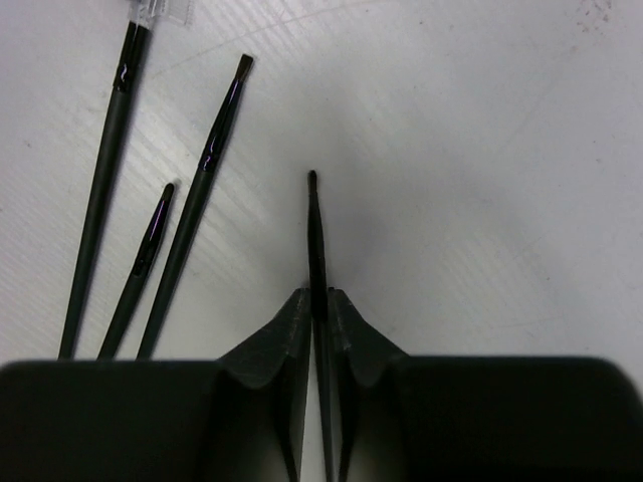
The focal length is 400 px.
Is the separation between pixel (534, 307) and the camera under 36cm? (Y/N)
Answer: Y.
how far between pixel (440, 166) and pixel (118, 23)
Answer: About 11.0cm.
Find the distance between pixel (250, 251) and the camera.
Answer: About 14.2cm.
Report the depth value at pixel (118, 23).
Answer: About 11.6cm.
